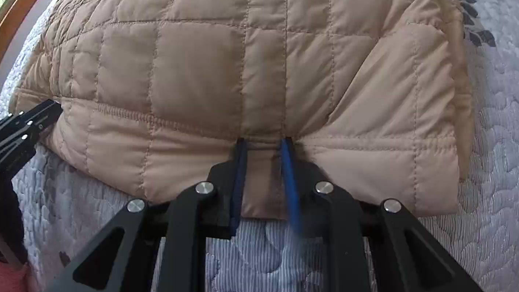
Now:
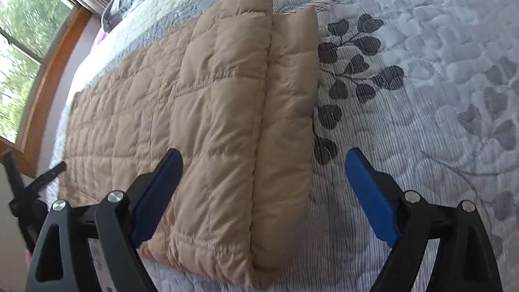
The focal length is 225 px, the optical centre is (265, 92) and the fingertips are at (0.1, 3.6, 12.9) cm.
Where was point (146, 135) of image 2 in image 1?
out of view
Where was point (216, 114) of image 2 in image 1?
out of view
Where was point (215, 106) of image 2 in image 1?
out of view
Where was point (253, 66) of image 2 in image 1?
out of view
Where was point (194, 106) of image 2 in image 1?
out of view
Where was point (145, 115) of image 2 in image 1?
out of view
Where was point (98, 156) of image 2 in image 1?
[120, 23]
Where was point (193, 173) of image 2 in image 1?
[388, 45]
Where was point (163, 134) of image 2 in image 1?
out of view
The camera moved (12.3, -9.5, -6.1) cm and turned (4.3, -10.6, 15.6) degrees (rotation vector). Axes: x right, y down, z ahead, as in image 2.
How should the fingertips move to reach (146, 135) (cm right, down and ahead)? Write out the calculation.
Same point in image 1: out of view, so can't triangulate
Depth by eye ≈ 18.9 cm
Right of the camera ≈ -11.3 cm
Down from the camera ≈ 4.1 cm
Offset = (right, down, depth) − fingertips = (-11.3, 4.1, 18.9) − (0.1, 3.6, 12.9) = (-11.4, 0.5, 6.0) cm
Between the fingers? no
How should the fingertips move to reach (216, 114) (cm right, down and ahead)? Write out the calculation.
Same point in image 1: out of view, so can't triangulate
Depth by eye ≈ 15.0 cm
Right of the camera = (x − centre x) × depth / focal length = (216 − 265) × 15.0 / 225 = -3.3 cm
Down from the camera = (y − centre y) × depth / focal length = (114 − 92) × 15.0 / 225 = 1.5 cm
Offset = (right, down, depth) − fingertips = (-3.3, 1.5, 15.0) − (0.1, 3.6, 12.9) = (-3.4, -2.1, 2.1) cm
Between the fingers? no
